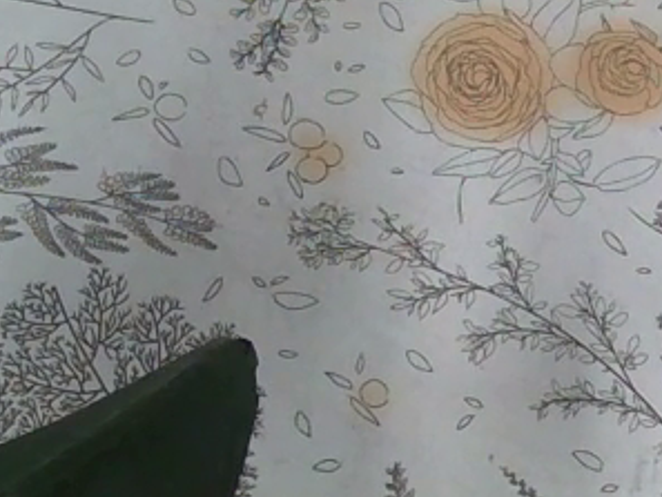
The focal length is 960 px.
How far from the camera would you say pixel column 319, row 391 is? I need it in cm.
The camera is 25.3 cm from pixel column 319, row 391.
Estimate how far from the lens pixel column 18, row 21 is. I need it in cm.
27.9 cm.
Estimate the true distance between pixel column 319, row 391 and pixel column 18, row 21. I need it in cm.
That's roughly 12.8 cm.
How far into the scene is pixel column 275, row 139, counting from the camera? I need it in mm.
I'd estimate 268 mm.
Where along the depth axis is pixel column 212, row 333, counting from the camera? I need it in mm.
Roughly 258 mm.
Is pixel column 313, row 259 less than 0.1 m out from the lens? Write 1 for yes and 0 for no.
0
